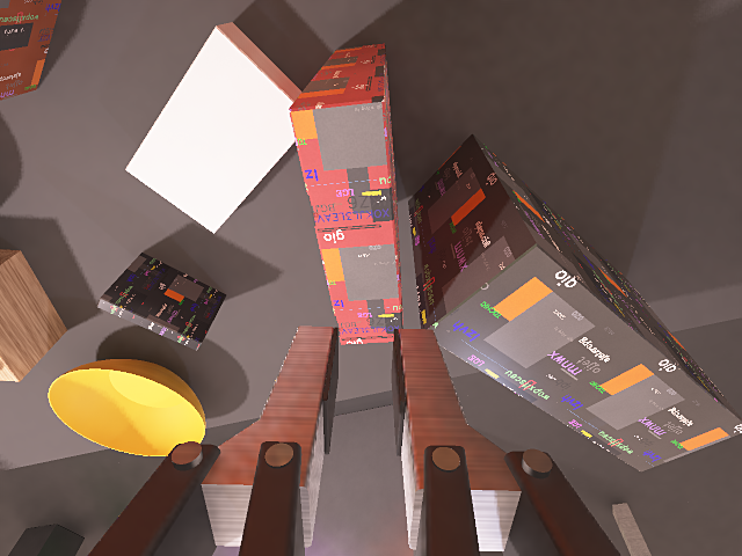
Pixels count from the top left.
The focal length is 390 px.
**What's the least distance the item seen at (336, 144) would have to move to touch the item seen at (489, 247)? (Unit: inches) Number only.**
0.3

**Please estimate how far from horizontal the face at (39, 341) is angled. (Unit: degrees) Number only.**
90

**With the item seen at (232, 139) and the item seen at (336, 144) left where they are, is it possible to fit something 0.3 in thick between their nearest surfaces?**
yes

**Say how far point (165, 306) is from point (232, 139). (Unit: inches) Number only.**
6.3

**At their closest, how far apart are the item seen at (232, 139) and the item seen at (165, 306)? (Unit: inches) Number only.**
3.2

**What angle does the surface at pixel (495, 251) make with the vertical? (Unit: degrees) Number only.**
0

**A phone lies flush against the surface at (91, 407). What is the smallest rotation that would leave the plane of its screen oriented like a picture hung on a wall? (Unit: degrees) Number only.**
43

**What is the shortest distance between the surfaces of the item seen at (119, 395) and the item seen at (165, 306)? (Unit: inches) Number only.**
3.8

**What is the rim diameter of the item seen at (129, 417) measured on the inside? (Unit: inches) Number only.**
6.4

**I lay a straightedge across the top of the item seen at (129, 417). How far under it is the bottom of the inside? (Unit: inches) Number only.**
1.7

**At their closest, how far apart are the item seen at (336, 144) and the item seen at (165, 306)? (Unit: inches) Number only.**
6.4

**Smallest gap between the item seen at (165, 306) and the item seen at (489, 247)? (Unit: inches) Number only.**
7.8

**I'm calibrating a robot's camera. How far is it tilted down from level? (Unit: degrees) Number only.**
53

